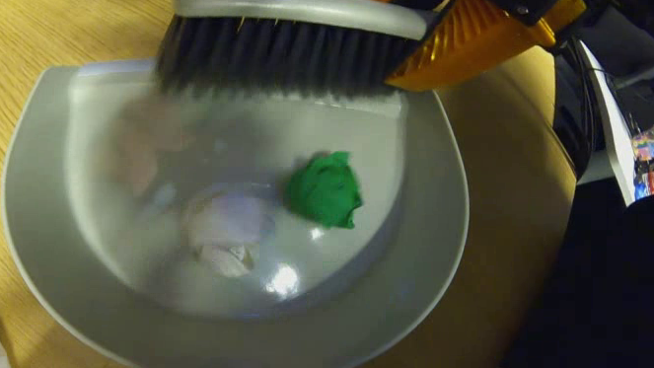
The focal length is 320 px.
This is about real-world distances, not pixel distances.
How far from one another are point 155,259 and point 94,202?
4.4 centimetres

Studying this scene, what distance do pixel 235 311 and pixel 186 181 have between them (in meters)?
0.07

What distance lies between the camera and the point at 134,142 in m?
0.13

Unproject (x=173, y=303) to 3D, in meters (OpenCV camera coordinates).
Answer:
(-0.068, 0.062, 0.121)

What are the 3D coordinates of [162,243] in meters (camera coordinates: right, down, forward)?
(-0.074, 0.030, 0.127)

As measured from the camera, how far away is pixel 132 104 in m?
0.13

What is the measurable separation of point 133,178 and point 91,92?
0.190ft

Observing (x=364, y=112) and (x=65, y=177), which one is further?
(x=364, y=112)

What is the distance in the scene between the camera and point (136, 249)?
122 millimetres

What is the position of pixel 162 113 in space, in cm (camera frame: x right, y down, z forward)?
(-7.6, -4.0, 13.2)

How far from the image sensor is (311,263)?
0.478 feet

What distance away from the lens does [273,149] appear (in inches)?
5.79

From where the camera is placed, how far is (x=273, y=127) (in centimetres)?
14.8

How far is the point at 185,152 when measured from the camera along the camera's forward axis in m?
0.14

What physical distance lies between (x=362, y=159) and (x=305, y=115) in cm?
3.8

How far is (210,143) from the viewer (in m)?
0.14

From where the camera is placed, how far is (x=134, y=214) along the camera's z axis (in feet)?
0.41

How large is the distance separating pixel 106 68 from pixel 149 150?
56 mm

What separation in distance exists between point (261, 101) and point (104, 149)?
8.2 centimetres
